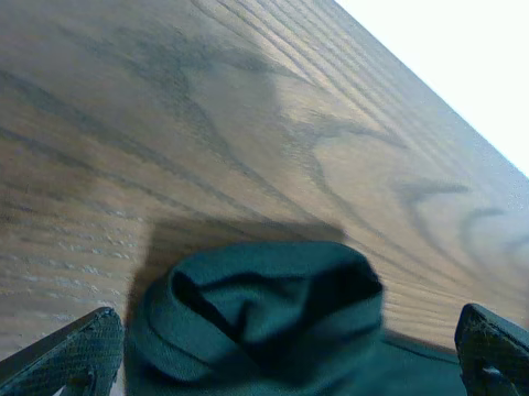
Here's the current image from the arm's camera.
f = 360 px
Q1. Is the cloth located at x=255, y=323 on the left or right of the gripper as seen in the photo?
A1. left

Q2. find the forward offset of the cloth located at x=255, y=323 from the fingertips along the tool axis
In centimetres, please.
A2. 5.7 cm

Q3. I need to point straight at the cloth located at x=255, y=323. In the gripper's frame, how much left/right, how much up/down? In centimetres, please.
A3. 1.2 cm left, 5.7 cm down

